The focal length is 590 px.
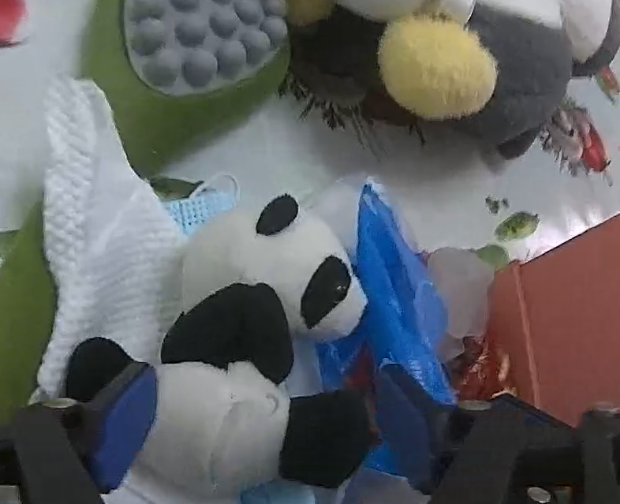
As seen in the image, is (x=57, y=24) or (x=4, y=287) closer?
(x=4, y=287)

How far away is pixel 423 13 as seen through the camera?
253 millimetres

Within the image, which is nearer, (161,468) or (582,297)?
(161,468)

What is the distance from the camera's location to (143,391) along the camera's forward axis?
0.130 meters

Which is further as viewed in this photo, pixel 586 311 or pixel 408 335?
pixel 586 311

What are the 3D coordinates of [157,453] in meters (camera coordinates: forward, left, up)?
(0.180, 0.049, -0.066)

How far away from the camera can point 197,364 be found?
18.3 cm

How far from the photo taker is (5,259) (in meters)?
0.185

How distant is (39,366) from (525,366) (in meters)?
0.237

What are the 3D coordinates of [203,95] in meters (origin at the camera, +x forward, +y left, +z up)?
(0.243, 0.045, 0.066)

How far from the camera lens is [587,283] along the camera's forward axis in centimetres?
27.6

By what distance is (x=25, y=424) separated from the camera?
0.291 ft

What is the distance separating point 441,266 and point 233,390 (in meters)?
0.155

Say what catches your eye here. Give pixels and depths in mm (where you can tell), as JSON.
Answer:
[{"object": "panda plush", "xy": [245, 343], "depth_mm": 184}, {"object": "green massage brush", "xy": [198, 20], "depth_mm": 237}, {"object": "white knitted cloth", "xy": [102, 233], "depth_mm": 191}, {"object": "blue face mask", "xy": [201, 208]}]

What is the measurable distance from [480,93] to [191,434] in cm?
19.3

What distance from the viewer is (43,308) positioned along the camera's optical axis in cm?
18.5

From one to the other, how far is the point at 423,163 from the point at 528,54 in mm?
99

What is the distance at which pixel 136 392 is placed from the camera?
0.409ft
